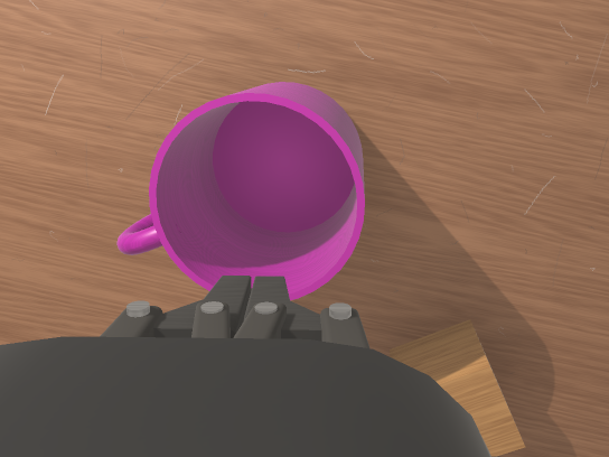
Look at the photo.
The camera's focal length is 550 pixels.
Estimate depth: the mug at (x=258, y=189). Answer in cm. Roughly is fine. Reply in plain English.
Roughly 31cm from the viewpoint.
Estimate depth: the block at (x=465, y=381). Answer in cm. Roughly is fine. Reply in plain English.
Roughly 28cm from the viewpoint.
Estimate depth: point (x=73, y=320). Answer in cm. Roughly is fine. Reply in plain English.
Roughly 35cm from the viewpoint.
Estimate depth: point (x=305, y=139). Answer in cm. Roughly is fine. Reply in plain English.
Roughly 30cm from the viewpoint.
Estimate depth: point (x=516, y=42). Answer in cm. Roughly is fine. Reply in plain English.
Roughly 28cm from the viewpoint.
